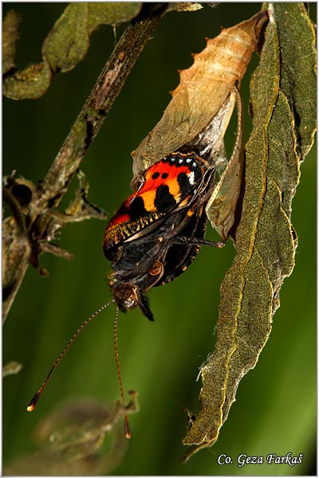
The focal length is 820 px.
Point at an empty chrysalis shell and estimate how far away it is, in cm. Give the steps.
Position in the image: (206, 111)
Opposite edges: (211, 222), (254, 15)
Apparent size = sqrt((254 - 211)^2 + (222 - 15)^2) = 211 px
True size ≈ 2.0 cm
Distance from the camera = focal length * true size / apparent size = 820 * 2.0 / 211 = 7.8 cm
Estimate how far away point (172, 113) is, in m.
0.079
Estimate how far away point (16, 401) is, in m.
0.086
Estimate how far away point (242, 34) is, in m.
0.075
